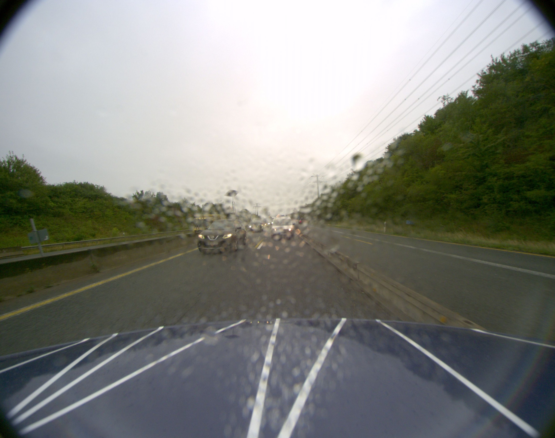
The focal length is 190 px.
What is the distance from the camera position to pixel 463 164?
15.3m

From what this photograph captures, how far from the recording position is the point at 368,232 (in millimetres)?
19654

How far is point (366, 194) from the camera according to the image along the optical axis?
30216mm

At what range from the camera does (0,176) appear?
74.8 feet

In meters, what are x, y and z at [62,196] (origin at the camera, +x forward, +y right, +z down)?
(32.99, -36.51, -4.10)

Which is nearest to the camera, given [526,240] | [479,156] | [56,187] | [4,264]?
[526,240]

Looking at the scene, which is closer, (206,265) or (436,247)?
(206,265)

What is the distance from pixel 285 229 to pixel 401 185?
48.4ft

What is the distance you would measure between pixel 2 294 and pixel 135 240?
30993 mm

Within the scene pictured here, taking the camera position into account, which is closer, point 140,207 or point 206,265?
point 206,265

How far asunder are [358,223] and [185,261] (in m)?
26.9

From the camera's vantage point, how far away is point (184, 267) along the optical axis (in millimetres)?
7284

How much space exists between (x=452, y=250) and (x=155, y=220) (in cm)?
5260

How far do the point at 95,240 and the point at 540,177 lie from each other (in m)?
40.3

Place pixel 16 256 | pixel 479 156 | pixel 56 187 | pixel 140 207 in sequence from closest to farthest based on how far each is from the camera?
pixel 479 156, pixel 16 256, pixel 56 187, pixel 140 207

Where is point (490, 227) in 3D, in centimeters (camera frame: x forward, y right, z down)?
(1097, 1192, 37)

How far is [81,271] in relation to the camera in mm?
5945

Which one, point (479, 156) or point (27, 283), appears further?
point (479, 156)

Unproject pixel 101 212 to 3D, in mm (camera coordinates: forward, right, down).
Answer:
(36128, -32809, -1657)

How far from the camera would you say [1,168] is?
79.2 feet

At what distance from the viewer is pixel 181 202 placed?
64.2 m

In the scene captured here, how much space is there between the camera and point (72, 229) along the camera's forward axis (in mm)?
27133

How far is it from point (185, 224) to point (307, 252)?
56554 mm
